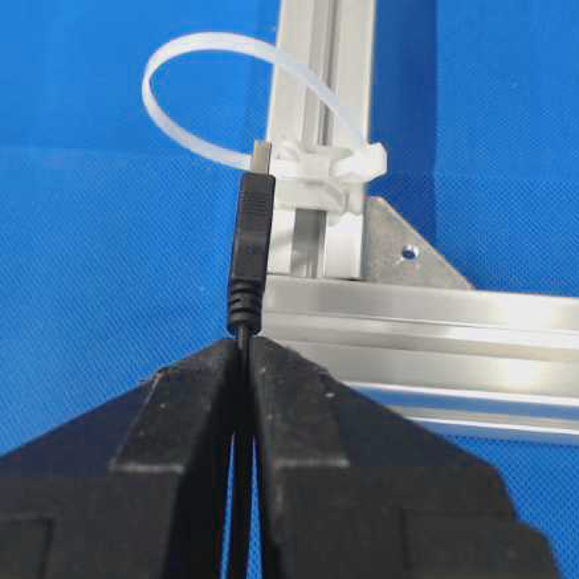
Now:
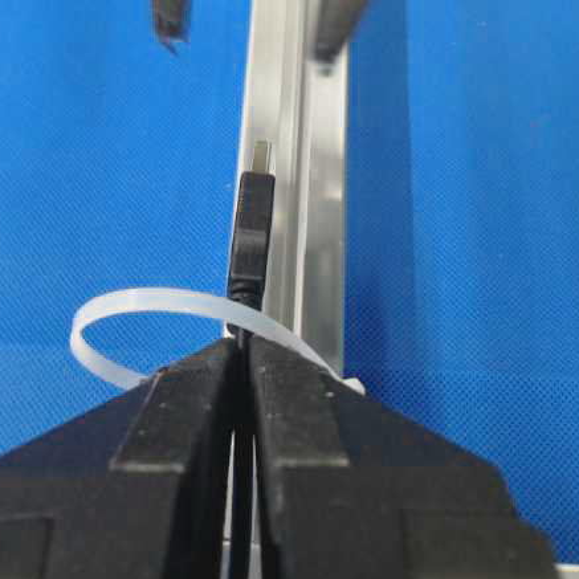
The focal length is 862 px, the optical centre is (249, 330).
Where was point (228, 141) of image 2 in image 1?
out of view
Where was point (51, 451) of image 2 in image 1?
on the gripper
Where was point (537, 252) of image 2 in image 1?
[547, 84]
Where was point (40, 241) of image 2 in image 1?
[110, 74]
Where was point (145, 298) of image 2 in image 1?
[208, 37]
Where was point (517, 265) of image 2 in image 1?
[528, 95]
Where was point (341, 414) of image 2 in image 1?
on the gripper
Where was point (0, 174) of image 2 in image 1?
[75, 21]
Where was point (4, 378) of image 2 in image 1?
[80, 179]
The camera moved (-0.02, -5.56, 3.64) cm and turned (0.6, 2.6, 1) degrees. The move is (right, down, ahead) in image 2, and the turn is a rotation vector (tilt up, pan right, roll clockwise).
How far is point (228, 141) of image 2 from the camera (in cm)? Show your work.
In image 1: out of view, so can't triangulate
Depth by eye ≈ 26.6 cm
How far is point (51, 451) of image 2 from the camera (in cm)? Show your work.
In image 1: it moves with the camera, so can't triangulate
Depth by eye ≈ 8.9 cm
